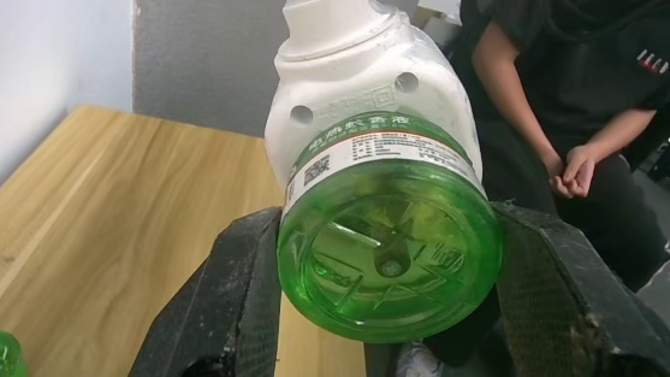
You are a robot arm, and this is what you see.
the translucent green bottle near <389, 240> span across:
4.0cm
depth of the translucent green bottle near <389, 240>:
9.0cm
